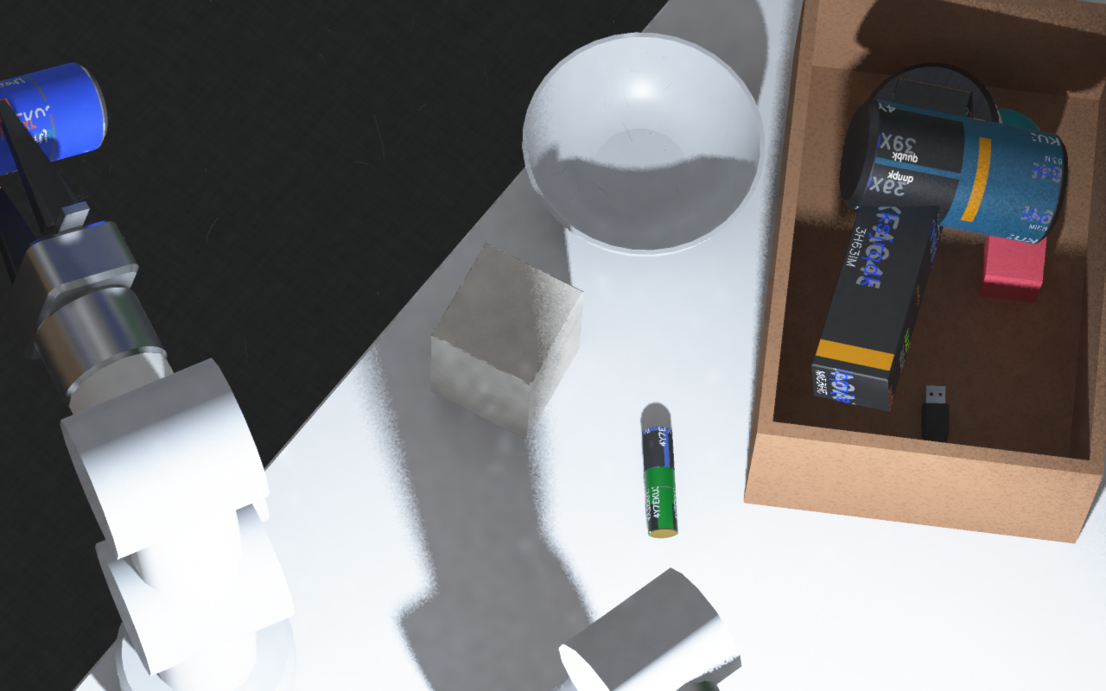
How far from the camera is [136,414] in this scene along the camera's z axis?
239.1 centimetres

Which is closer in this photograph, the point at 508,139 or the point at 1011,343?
the point at 1011,343

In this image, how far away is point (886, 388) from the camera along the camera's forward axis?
8.580 ft

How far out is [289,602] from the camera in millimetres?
2521

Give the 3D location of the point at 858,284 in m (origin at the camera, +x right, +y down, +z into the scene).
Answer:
(0.177, -0.035, 2.640)

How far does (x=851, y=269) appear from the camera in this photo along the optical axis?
2646 mm

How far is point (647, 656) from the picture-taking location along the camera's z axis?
2.202 metres

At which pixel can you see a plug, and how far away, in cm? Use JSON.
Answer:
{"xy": [935, 415], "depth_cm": 274.6}

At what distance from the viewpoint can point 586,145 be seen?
2.812 m

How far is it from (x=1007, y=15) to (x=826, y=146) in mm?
150

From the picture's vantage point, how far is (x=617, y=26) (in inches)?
142.51

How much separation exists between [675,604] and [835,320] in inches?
17.81

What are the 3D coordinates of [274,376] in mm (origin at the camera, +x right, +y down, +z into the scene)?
(-214, 24, 3503)

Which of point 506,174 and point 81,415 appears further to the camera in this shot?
point 506,174

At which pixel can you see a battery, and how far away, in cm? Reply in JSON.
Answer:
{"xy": [660, 482], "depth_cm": 271.8}

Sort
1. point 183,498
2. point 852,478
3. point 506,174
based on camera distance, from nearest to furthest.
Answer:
point 183,498 → point 852,478 → point 506,174

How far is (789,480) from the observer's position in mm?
2689

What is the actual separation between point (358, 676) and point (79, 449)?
14.36 inches

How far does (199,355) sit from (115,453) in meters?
1.131
